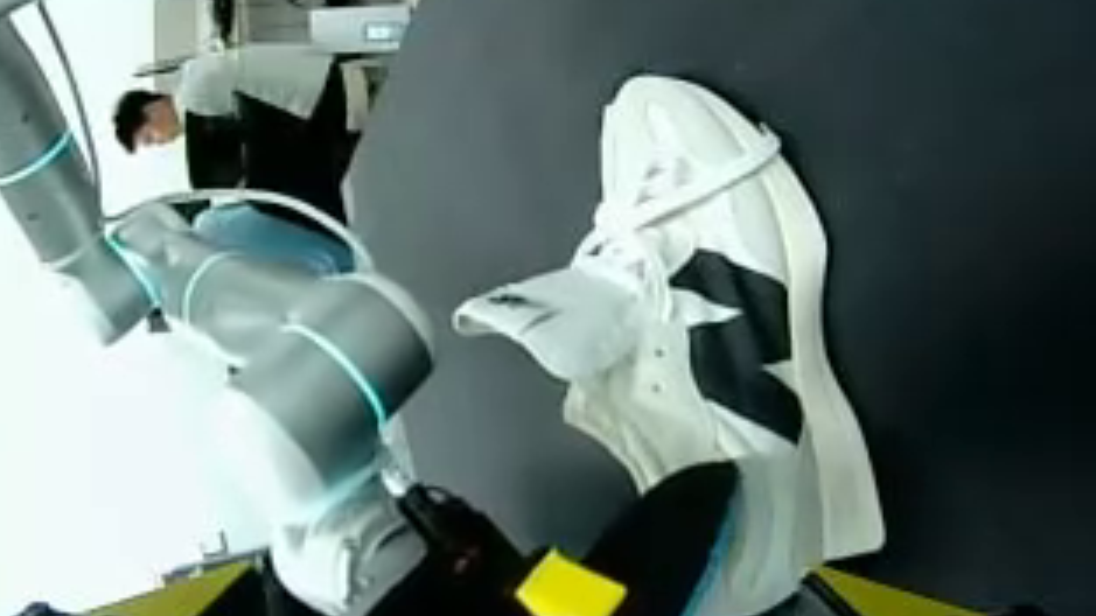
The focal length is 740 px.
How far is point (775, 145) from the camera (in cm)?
34.7
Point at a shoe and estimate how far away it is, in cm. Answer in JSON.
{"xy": [684, 337], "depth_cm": 32.9}
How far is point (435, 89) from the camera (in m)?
0.787
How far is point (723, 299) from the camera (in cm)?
33.6
